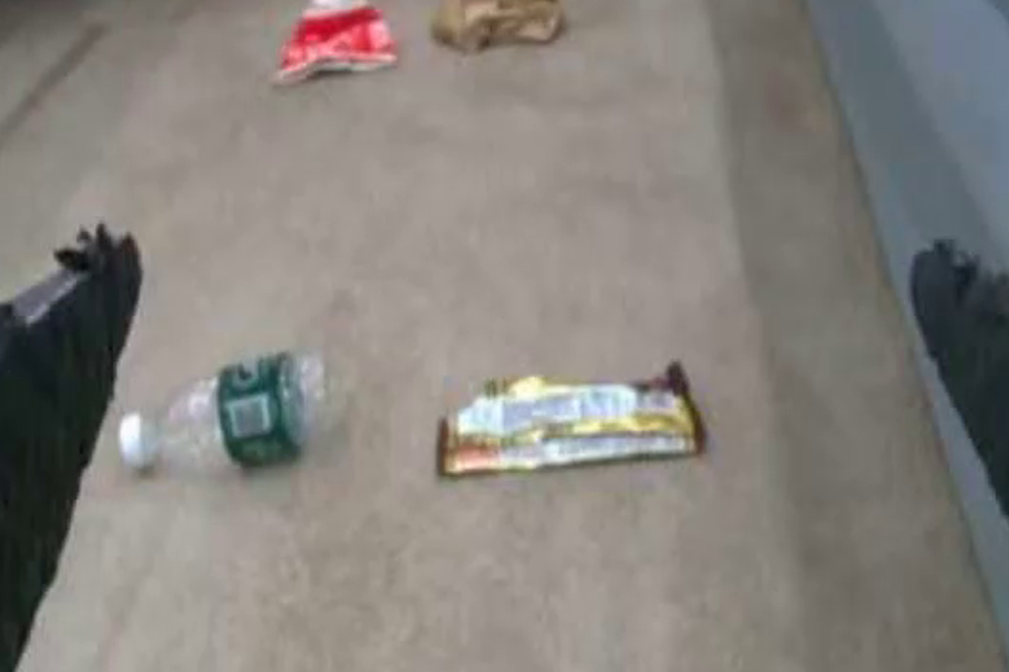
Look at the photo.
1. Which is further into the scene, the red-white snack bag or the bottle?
The red-white snack bag
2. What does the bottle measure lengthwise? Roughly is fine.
Around 18 cm
